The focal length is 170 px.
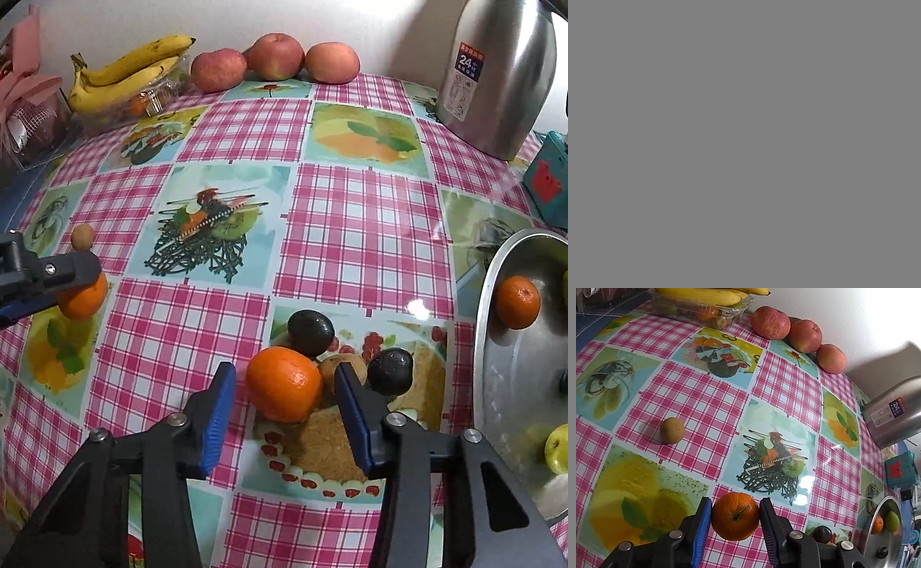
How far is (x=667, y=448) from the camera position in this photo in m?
0.162

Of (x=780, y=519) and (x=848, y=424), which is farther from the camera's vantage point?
(x=848, y=424)

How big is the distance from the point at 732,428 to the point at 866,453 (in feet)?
0.946

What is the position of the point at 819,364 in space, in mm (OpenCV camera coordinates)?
(161, -149, 353)

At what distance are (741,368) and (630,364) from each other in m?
0.159

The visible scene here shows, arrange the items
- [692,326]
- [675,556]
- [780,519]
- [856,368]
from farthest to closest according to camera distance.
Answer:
[856,368] > [692,326] > [780,519] > [675,556]

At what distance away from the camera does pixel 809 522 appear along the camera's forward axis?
0.616 feet

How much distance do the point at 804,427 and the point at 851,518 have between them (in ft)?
0.560

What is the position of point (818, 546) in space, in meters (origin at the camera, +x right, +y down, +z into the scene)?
(0.035, 0.055, 0.064)

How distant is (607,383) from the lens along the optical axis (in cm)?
16.2

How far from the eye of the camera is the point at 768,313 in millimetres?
274

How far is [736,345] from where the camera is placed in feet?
0.885

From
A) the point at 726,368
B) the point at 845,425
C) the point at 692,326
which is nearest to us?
the point at 726,368

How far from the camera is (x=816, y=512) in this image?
198mm

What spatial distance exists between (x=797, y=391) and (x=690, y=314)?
233mm

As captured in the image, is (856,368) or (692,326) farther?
(856,368)

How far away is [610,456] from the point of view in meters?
0.133

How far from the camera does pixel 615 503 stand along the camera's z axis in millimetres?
117

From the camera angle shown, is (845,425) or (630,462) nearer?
(630,462)

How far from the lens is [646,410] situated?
0.169 m

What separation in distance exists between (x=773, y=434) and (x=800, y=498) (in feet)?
0.289

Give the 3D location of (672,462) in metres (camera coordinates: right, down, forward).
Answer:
(-0.076, 0.032, 0.158)

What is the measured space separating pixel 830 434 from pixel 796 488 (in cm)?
12.2
